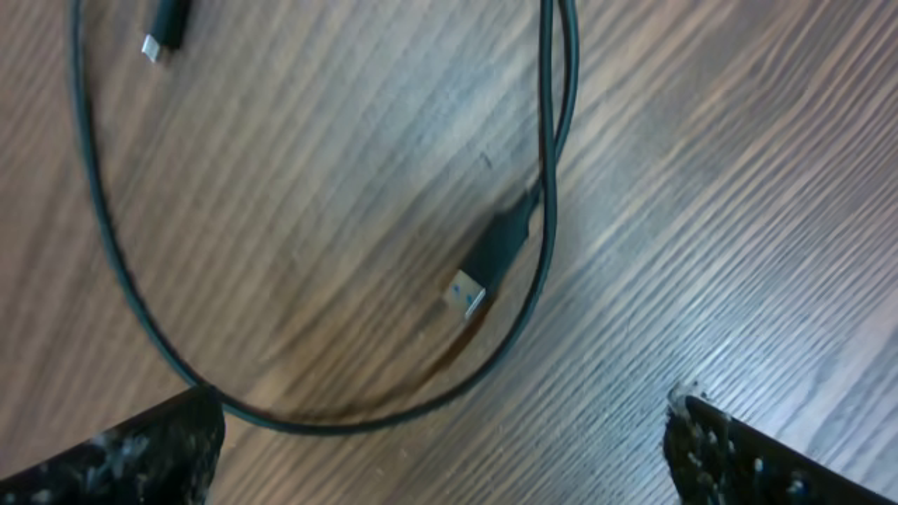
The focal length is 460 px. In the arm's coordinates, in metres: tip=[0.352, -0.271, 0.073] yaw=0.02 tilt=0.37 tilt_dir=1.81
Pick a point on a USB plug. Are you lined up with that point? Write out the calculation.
USB plug: at (491, 257)
Spot straight below the gripper: (464, 324)
Error right in the picture ≈ 0.010 m
Error up in the picture ≈ 0.026 m
Picture right, in the arm's axes = (cos(yaw), sin(yaw)) = (cos(0.02), sin(0.02)) = (1.000, 0.020)
Picture up, in the arm's axes = (-sin(yaw), cos(yaw)) = (-0.020, 1.000)
Move = error right · picture right + error up · picture up = 0.010 · (1.000, 0.020) + 0.026 · (-0.020, 1.000) = (0.009, 0.026) m
Goal = tip + move = (0.352, -0.271) + (0.009, 0.026) = (0.361, -0.245) m
Length of the move = √(0.009² + 0.026²) = 0.028 m
Lined up (within 0.02 m)? 0.028 ≥ 0.02, so no
